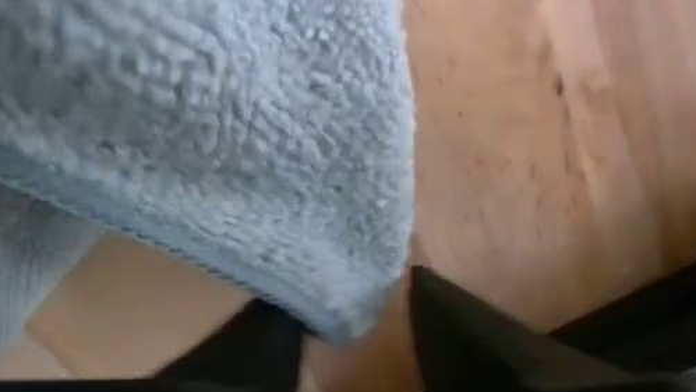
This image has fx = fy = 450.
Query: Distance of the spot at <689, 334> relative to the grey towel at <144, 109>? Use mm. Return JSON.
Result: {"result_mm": 146}
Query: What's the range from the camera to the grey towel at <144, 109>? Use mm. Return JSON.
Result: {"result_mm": 73}
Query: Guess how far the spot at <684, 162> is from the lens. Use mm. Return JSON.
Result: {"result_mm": 125}
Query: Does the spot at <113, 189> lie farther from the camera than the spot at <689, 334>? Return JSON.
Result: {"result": false}
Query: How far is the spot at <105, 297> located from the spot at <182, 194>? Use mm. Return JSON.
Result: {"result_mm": 50}
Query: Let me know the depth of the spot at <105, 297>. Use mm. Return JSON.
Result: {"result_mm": 109}
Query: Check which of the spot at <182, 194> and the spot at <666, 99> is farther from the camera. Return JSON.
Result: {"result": "spot at <666, 99>"}
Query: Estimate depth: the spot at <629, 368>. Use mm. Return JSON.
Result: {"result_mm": 126}
